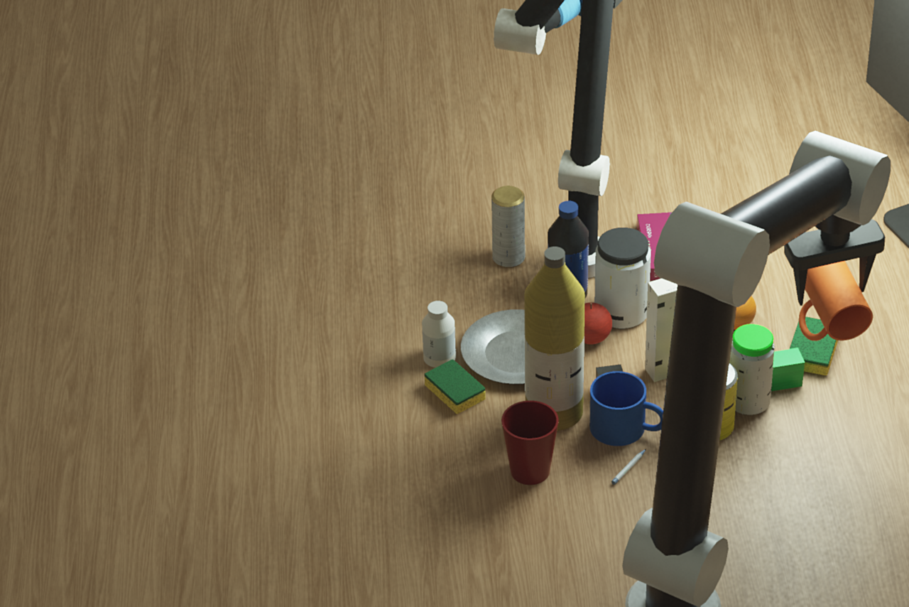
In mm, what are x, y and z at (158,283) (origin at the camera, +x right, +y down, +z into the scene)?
(-480, -32, 3986)

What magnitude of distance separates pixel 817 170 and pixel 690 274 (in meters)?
0.36

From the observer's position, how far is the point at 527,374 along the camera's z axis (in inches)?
144.41

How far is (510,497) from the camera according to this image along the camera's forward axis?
3601mm

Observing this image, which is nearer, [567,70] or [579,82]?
[579,82]

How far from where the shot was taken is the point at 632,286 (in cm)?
381.5

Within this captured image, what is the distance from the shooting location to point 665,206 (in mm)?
4106

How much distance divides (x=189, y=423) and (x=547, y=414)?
557 mm

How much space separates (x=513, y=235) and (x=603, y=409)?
42.8cm

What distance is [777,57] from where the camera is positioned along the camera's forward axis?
14.498ft

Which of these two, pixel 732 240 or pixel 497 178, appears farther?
pixel 497 178

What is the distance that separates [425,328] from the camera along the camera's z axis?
12.400 feet

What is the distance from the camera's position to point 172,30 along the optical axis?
14.861 ft

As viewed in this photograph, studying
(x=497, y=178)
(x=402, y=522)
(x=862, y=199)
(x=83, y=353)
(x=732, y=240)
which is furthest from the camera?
(x=497, y=178)

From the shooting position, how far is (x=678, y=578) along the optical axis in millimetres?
3278

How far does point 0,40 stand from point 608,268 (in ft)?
4.47

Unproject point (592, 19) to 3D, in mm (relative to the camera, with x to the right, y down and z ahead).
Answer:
(210, -431, 3740)
